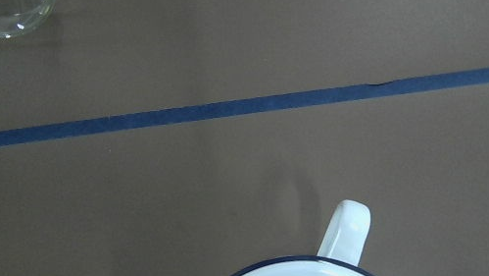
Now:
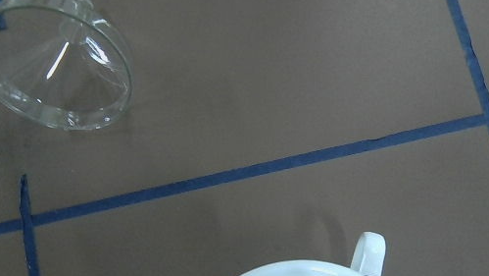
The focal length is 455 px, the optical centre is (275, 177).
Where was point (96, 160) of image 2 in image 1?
[11, 78]
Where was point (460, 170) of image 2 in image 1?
[481, 134]
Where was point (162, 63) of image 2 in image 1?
out of view
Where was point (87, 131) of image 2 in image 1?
[2, 39]
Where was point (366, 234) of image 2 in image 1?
[346, 203]
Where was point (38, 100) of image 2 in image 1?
out of view
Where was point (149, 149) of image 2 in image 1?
[80, 70]
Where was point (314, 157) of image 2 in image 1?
[293, 100]
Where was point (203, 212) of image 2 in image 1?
[142, 158]
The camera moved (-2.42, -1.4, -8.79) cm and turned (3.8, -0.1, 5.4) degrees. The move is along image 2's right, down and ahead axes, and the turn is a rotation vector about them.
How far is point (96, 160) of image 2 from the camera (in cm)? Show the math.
In image 1: (11, 78)
Lens distortion: small
Without the rotation = (11, 78) rotated by (-3.8, 0.1, -5.4) degrees = (8, 134)
Shift in x = 8 − 96 = -88 px
Pixels from centre = 8 − 275 = -267 px
Depth = (focal length × move right − pixels from centre × move ahead) / shift = (455 × (-2.42) − (-267) × (-8.79)) / (-88) = (-1101.1 − 2346.93) / (-88) = -3448.03 / (-88) = 39.2 cm
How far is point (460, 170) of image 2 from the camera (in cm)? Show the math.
In image 1: (481, 134)
Lens distortion: small
Without the rotation = (481, 134) rotated by (-3.8, 0.1, -5.4) degrees = (477, 145)
Shift in y = 145 − 170 = -25 px
Pixels from centre = 145 − 177 = -32 px
Depth = (focal length × move down − pixels from centre × move ahead) / shift = (455 × (-1.4) − (-32) × (-8.79)) / (-25) = (-637 − 281.28) / (-25) = -918.28 / (-25) = 36.7 cm
